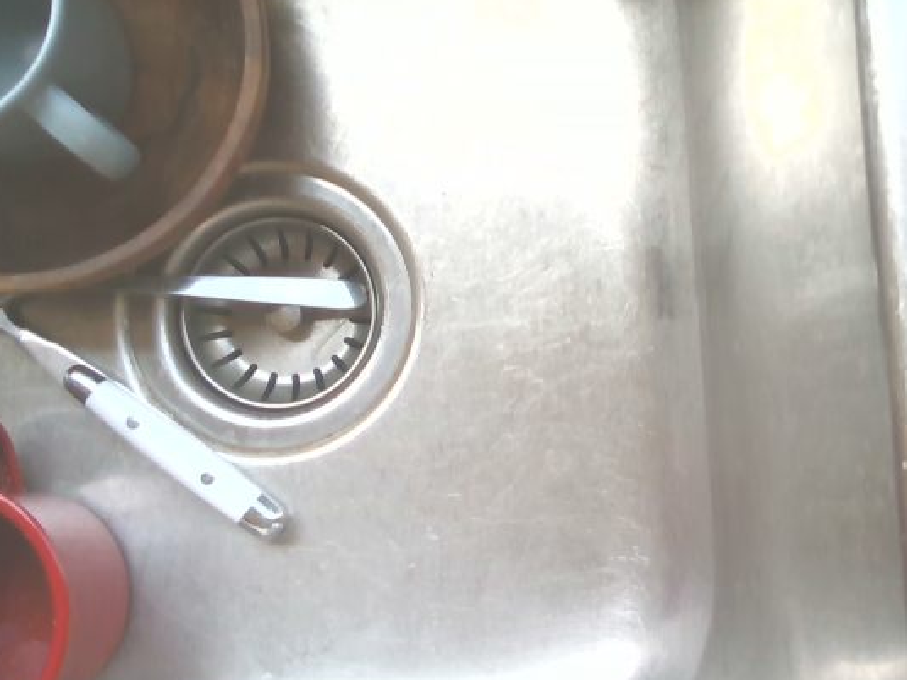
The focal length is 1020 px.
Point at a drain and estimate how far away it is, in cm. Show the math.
Position in the image: (283, 357)
Edges: (260, 219), (297, 405)
Apparent size = √((297 - 260)² + (405 - 219)²) = 190 px
Actual size ≈ 7.2 cm
Distance from the camera = focal length × actual size / apparent size = 1020 × 7.2 / 190 = 38.7 cm
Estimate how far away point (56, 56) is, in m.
0.32
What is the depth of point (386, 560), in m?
0.38
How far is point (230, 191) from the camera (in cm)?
39.1
